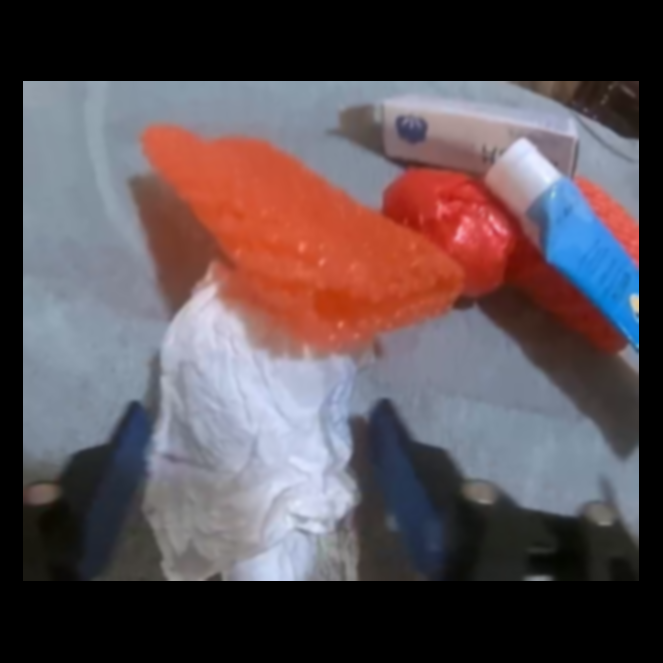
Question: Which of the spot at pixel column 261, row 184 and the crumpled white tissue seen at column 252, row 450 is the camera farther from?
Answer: the spot at pixel column 261, row 184

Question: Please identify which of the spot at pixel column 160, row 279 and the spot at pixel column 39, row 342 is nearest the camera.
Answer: the spot at pixel column 39, row 342

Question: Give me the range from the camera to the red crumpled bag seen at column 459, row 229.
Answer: 153 millimeters

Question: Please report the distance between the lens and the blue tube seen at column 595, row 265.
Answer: 148 millimeters

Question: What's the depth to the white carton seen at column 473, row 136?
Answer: 194 millimeters

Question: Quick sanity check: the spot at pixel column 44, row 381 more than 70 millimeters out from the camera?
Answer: yes

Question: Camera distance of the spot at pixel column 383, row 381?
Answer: 145 millimeters

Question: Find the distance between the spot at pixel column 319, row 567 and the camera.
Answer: 105 millimeters

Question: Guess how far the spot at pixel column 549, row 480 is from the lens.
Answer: 136 millimeters

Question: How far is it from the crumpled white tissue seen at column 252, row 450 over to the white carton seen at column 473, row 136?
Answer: 180 millimeters

